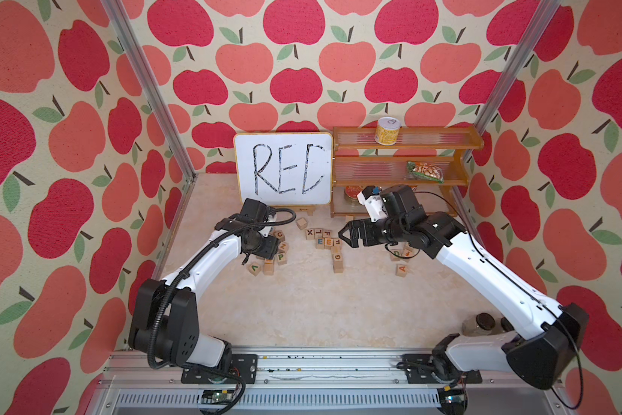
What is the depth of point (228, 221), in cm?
64.4
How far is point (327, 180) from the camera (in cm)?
101.4
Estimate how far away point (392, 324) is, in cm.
83.2
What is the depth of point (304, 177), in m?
1.01
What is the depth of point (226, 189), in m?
1.18
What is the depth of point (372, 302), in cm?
87.6
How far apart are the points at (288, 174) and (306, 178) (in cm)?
6.7
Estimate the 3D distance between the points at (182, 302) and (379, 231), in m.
0.43
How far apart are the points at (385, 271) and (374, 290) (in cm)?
8.1
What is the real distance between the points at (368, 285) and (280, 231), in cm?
36.1
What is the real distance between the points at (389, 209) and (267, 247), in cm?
36.8
